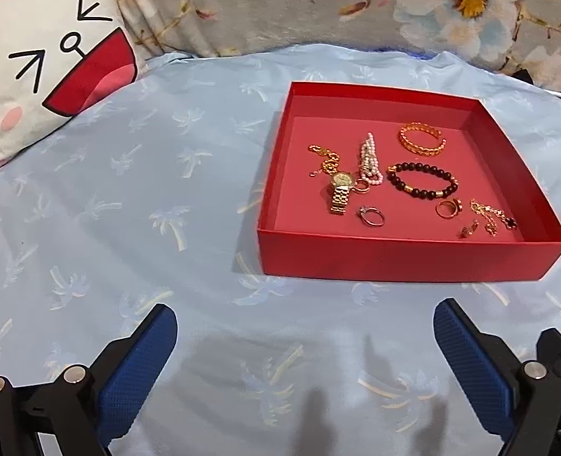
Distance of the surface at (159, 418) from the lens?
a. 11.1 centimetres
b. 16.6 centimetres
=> b.
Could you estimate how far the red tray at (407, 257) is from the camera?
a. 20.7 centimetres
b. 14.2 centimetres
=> a.
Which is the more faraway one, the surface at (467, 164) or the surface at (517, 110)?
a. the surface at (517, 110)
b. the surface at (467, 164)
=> a.
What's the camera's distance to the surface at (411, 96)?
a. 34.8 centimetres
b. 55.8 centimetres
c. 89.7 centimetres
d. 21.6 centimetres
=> a.
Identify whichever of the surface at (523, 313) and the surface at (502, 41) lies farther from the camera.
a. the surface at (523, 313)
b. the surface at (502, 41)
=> b.
